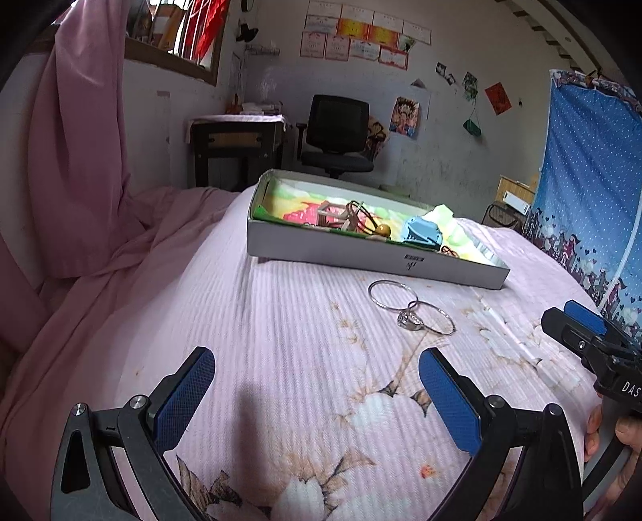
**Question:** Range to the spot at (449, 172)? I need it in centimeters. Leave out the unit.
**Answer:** 211.7

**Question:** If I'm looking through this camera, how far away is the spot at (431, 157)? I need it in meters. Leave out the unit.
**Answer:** 2.033

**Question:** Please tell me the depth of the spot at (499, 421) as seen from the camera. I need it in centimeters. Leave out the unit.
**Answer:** 5.2

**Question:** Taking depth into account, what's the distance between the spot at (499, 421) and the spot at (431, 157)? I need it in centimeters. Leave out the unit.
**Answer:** 257.3

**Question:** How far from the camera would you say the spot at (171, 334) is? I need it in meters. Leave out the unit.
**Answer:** 0.155

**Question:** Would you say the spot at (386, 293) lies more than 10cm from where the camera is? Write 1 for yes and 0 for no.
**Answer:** 1

